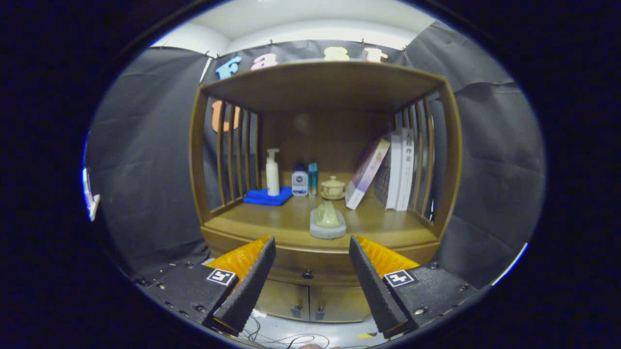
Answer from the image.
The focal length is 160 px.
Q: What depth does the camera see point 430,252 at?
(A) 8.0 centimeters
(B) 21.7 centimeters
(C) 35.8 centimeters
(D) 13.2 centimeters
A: B
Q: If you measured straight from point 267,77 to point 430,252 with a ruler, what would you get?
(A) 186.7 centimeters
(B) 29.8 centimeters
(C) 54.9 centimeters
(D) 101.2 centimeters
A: C
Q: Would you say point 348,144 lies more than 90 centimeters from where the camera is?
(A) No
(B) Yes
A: A
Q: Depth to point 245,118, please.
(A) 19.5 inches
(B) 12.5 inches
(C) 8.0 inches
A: A
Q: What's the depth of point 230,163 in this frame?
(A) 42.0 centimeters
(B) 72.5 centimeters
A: A
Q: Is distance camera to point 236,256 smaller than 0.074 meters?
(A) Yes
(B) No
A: B
